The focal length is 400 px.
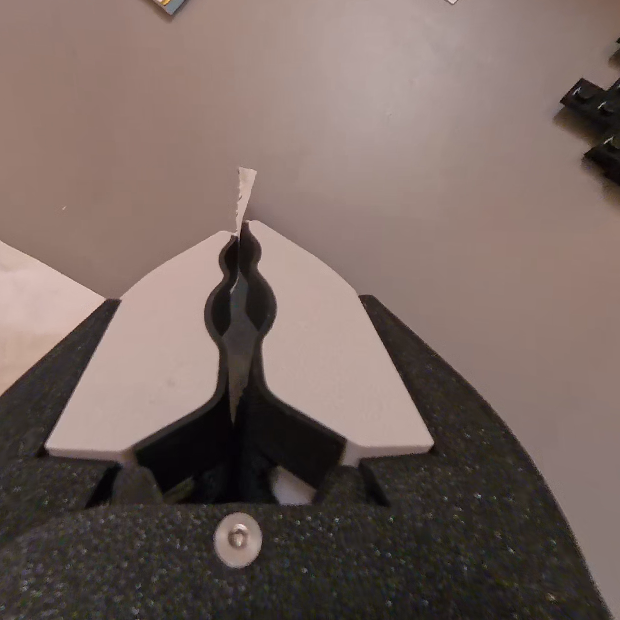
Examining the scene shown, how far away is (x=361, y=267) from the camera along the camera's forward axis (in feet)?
0.481

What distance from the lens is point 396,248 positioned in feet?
0.476

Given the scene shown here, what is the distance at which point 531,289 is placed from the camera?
14.0 centimetres

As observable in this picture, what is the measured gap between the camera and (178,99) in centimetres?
15.6

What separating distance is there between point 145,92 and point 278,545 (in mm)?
176

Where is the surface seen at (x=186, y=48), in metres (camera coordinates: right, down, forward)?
(-0.054, -0.115, 0.156)

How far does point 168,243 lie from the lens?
0.155m

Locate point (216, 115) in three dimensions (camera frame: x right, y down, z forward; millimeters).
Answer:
(-39, -81, 154)

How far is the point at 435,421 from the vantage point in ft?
0.245

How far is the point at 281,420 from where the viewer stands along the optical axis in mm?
72

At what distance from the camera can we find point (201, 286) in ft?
0.313

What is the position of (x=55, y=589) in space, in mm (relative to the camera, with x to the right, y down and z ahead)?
(-29, 31, 46)

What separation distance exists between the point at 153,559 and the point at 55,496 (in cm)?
1.9

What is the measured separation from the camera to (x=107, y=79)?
0.160 metres
